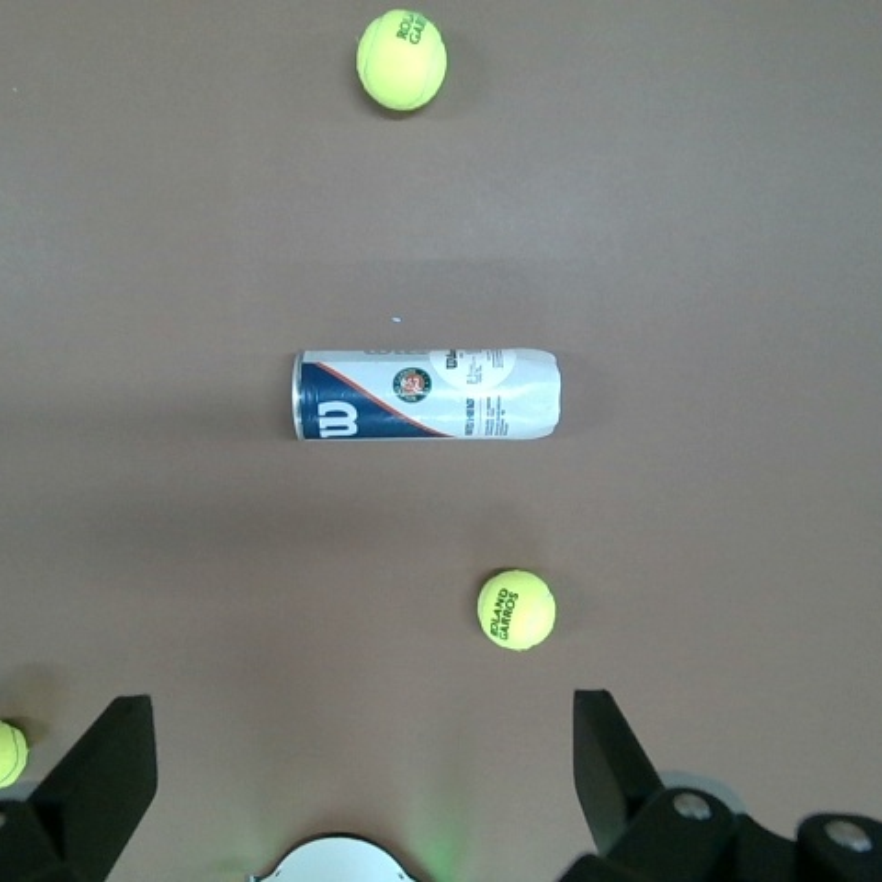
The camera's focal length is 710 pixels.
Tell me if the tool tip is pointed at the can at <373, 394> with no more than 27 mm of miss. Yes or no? no
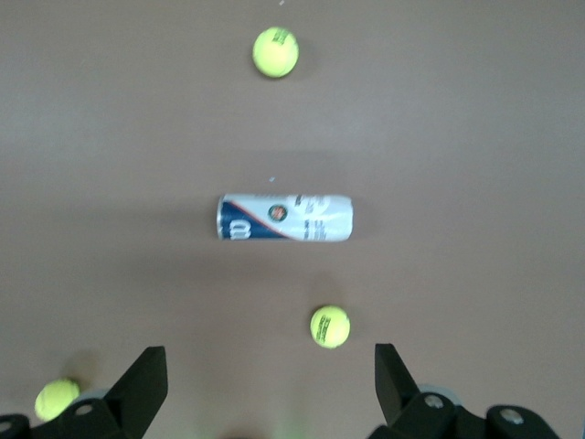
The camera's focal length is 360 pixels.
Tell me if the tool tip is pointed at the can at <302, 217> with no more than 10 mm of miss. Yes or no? no
